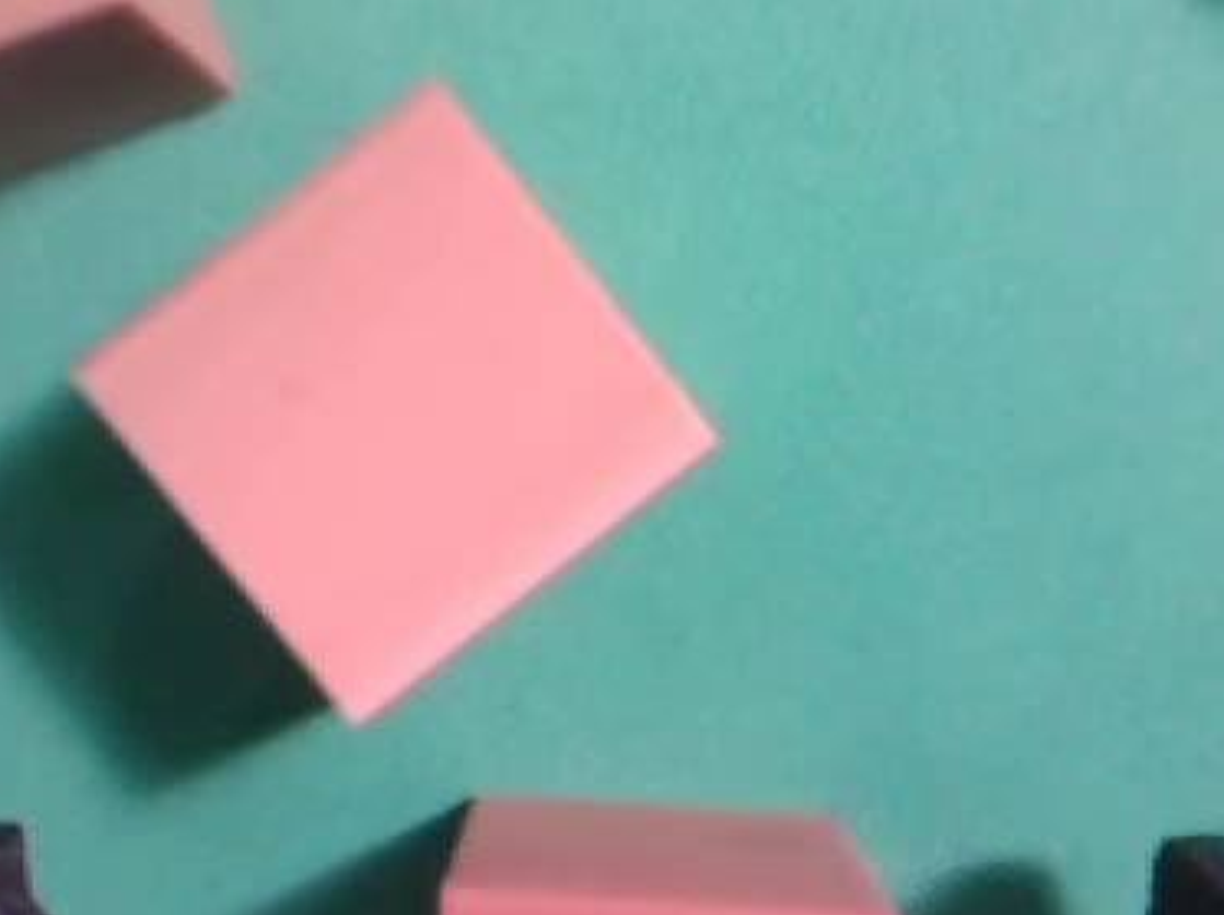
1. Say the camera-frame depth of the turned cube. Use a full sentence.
In this image, the depth of the turned cube is roughly 4.1 in.
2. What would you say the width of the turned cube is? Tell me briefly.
The turned cube is approximately 1.2 in in width.
